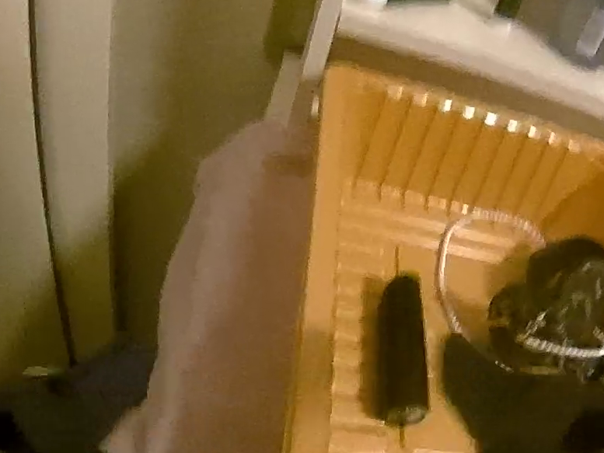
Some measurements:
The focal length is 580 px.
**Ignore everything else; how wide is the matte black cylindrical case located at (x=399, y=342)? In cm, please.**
2.5

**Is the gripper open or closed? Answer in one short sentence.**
The gripper's jaws aren't shown clearly enough to tell whether it is open or closed.

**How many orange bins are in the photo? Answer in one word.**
One

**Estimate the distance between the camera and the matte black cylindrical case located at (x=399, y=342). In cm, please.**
27.0

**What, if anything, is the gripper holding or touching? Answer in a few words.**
Nothing that can be clearly seen.

